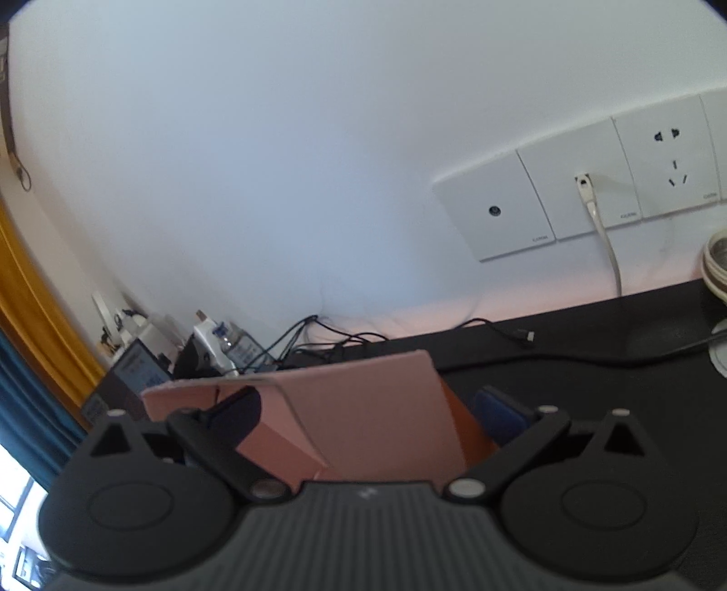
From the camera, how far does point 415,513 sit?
0.164ft

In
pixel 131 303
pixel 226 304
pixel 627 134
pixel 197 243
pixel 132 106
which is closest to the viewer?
pixel 627 134

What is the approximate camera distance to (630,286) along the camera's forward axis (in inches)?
9.57

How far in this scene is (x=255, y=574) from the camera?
0.04m

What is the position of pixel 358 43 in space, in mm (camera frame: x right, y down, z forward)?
(-6, -216, 211)

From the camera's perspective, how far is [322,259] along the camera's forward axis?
426 mm

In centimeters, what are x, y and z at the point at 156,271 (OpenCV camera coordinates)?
(-52.7, -9.7, 72.3)

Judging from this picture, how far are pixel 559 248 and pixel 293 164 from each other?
11.07 inches

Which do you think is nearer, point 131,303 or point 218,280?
point 218,280

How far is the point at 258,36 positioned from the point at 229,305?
52.3 centimetres

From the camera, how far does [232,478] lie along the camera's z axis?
5.9 centimetres

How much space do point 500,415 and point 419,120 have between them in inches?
9.38

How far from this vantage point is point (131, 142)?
1.353ft

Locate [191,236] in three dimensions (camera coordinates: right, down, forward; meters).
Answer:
(-0.310, -0.130, 0.531)

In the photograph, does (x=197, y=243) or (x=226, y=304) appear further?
(x=226, y=304)

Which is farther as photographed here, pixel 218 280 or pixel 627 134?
pixel 218 280

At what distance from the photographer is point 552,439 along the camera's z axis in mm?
71

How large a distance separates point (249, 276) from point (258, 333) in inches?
7.13

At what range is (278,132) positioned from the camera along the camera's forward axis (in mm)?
309

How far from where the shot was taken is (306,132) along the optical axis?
0.30 meters

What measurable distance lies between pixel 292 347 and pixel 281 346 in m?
0.08

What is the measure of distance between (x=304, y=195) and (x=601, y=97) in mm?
312

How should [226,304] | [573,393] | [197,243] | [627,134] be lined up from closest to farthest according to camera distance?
[627,134] < [573,393] < [197,243] < [226,304]
